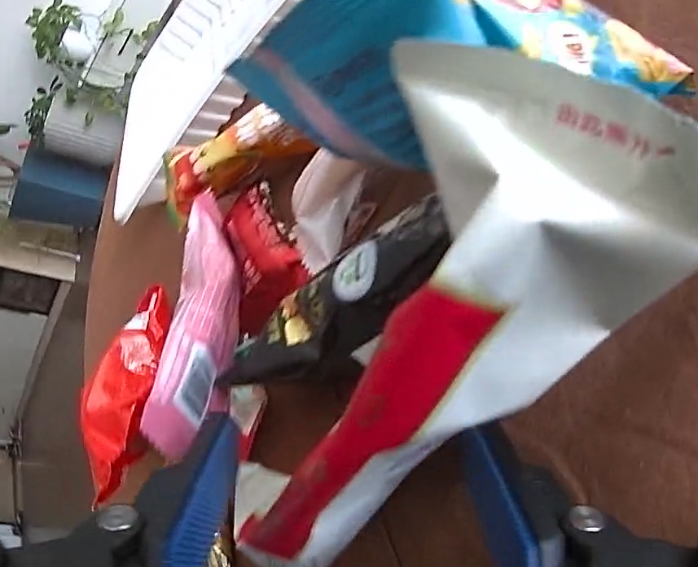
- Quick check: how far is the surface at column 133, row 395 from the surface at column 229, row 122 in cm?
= 15.5
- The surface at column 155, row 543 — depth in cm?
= 6.9
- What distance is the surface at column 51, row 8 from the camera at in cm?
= 166.4
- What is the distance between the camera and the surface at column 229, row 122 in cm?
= 26.5
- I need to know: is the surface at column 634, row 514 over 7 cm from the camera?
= yes
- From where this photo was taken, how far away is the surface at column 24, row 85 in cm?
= 199.0
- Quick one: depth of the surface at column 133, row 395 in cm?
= 21.5
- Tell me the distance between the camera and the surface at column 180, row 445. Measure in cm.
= 13.5
